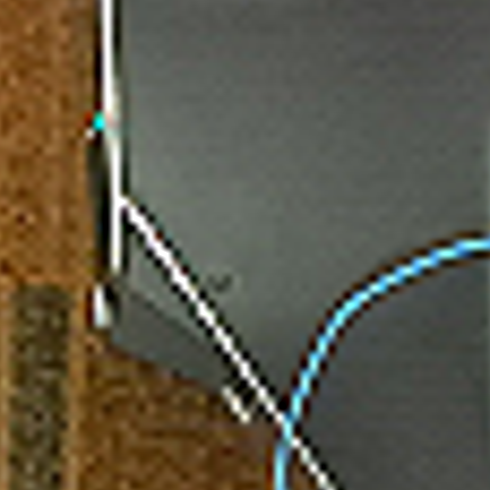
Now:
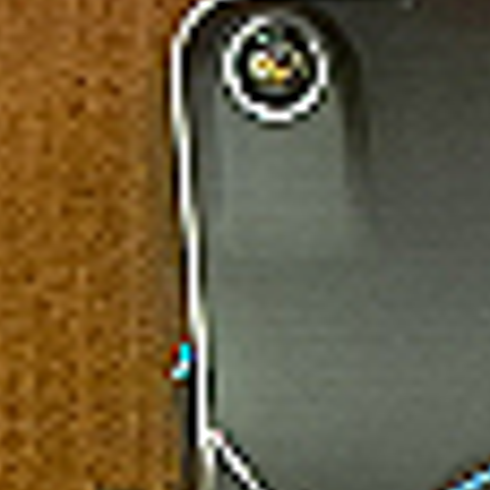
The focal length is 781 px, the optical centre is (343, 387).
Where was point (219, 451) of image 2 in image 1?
[132, 221]
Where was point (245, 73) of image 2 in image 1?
out of view
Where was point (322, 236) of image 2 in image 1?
out of view
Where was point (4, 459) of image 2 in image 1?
out of view
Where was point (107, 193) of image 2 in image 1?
out of view
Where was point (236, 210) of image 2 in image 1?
out of view
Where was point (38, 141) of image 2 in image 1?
out of view
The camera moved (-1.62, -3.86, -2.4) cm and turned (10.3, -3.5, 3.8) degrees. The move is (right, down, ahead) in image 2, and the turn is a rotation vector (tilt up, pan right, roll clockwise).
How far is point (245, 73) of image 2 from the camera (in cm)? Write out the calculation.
In image 1: out of view, so can't triangulate
Depth ≈ 41.5 cm
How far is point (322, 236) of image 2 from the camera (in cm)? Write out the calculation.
In image 1: out of view, so can't triangulate
Depth ≈ 41.8 cm
